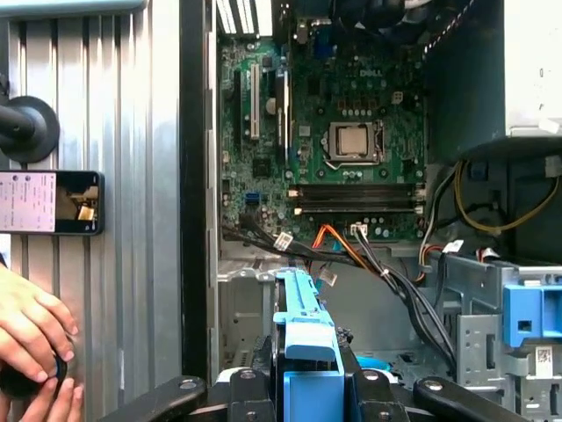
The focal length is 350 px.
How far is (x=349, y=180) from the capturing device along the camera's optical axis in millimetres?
416

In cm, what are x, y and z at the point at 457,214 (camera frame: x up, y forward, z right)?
(0.0, 42.7, 21.7)

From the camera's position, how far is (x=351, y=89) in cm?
41.5

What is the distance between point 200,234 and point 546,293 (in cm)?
26.9

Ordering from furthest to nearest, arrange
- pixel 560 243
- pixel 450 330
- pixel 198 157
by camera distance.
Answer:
pixel 450 330 > pixel 560 243 > pixel 198 157

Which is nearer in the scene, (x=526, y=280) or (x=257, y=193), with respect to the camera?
(x=526, y=280)

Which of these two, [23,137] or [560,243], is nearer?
[560,243]

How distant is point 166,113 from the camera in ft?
1.415

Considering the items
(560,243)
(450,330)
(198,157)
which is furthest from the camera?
(450,330)

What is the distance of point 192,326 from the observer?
258 mm

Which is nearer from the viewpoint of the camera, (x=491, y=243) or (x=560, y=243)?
(x=560, y=243)

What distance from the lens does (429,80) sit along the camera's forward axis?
41.7 centimetres

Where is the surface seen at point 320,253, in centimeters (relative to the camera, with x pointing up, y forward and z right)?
(-4.0, 36.0, 4.1)

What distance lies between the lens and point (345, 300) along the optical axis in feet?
1.433

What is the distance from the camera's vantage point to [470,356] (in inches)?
10.70

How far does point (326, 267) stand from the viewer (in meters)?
0.378

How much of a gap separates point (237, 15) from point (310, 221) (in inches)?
9.41

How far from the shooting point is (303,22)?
38.6cm

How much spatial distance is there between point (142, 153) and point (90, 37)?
0.529 ft

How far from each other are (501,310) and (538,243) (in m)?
0.147

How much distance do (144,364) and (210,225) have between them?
10.74 inches

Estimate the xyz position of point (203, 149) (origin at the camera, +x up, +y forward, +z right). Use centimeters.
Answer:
(4.9, 26.0, -5.8)

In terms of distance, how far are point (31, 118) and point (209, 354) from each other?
37.3 cm
